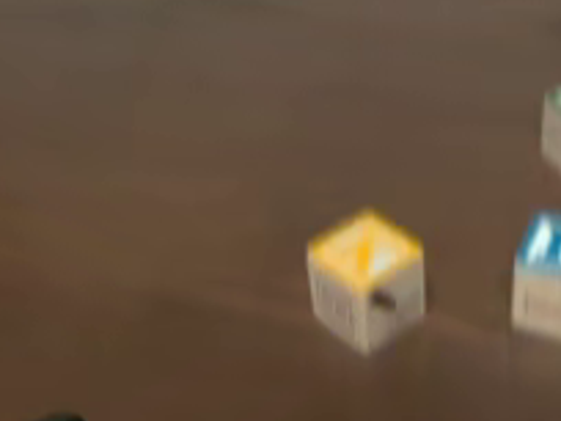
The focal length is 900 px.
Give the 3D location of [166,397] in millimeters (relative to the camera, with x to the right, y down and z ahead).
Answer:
(-35, 61, 317)

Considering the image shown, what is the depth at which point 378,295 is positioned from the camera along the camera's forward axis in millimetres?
306

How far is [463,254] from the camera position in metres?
0.353

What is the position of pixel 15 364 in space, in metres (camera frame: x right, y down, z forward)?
(-0.087, 0.052, 0.339)

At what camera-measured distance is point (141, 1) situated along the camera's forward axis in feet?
1.869

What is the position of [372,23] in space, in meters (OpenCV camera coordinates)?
(0.054, -0.109, 0.520)

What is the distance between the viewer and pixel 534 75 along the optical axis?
1.499 ft

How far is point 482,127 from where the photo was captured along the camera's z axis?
16.59 inches

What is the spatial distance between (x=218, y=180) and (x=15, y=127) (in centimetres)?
11.3

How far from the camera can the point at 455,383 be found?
30.2 cm

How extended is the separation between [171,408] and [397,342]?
0.078m

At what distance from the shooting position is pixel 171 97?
0.474 meters

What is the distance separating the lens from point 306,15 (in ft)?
1.763

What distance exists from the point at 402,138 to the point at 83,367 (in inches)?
6.88

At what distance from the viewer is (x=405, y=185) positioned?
0.392 metres

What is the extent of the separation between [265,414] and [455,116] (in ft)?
0.628
